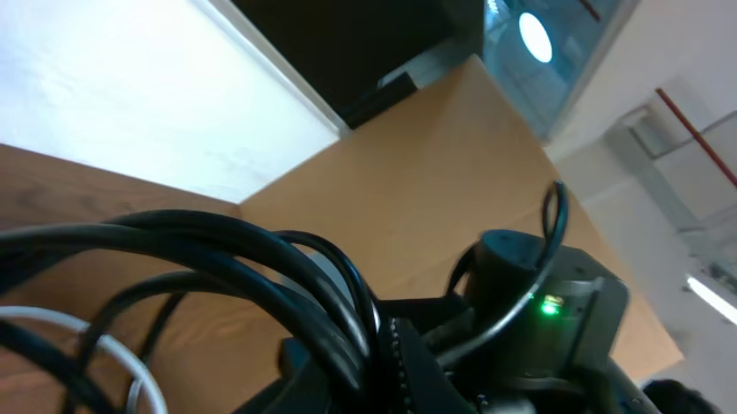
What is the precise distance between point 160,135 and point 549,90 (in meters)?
3.238

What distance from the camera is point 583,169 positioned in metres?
3.080

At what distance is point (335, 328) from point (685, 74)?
275.3 cm

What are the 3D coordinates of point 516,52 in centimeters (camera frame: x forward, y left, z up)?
(330.1, -128.8, 137.6)

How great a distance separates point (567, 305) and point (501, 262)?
3.3 centimetres

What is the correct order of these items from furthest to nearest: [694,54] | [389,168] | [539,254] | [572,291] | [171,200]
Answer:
[694,54], [389,168], [171,200], [539,254], [572,291]

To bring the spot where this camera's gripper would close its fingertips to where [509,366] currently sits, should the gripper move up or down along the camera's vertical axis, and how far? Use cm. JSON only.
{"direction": "down", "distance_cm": 4.0}

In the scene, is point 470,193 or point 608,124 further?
point 608,124

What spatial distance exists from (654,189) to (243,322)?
3.108 meters

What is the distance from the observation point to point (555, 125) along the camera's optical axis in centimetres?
210.8

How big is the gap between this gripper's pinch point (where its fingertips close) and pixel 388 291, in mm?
839

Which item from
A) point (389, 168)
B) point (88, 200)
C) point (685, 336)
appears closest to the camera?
point (88, 200)

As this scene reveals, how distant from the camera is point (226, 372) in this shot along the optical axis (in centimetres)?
70.3

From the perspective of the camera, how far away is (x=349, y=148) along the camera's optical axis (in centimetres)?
100.2

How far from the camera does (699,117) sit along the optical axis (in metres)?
2.301

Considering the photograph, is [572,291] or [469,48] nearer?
[572,291]

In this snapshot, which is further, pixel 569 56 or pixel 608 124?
pixel 569 56

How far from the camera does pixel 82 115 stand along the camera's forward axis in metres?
0.558

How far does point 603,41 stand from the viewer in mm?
1314

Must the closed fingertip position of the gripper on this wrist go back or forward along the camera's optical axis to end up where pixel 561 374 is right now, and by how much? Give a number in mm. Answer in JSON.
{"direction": "forward", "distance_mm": 85}

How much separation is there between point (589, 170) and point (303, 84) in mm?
2998

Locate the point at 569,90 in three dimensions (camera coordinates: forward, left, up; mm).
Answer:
(1756, -936, 554)

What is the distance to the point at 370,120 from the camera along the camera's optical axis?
99.3 centimetres

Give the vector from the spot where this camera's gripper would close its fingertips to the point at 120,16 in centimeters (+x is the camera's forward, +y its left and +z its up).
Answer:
(36.1, 30.8, 26.9)

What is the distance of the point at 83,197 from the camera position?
615 mm

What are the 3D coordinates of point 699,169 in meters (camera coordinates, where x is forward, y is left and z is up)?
(2.431, -2.156, 0.247)

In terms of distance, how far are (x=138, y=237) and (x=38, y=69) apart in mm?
563
